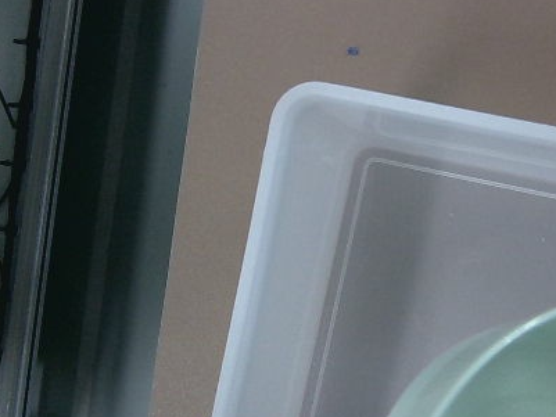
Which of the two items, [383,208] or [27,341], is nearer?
[383,208]

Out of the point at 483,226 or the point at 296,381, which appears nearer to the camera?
the point at 483,226

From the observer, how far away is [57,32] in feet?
3.912

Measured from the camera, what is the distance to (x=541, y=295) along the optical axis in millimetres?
278

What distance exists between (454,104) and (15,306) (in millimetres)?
1128

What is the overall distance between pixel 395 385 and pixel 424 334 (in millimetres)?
28

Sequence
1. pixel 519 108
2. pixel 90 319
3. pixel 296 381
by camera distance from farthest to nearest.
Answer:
pixel 90 319, pixel 296 381, pixel 519 108

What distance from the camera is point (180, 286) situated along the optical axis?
1.083 ft

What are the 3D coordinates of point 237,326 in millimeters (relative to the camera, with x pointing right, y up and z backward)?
(-13, -38, -211)

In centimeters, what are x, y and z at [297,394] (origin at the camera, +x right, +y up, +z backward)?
(0.9, -8.9, -31.1)

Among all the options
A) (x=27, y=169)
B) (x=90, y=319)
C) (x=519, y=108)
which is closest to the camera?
(x=519, y=108)

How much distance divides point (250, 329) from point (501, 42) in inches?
6.84

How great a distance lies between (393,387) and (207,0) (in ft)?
0.686

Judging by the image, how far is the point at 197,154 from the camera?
32.7cm

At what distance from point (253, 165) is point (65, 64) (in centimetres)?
98.6

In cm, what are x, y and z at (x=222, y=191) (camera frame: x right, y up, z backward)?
(-2.7, 0.8, -32.3)

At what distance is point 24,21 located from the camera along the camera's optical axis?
47.54 inches

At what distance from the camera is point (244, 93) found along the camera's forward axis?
0.320 metres

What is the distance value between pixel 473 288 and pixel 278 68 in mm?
140

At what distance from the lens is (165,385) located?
0.334 metres

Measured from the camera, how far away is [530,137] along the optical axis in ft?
0.614

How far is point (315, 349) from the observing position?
308mm
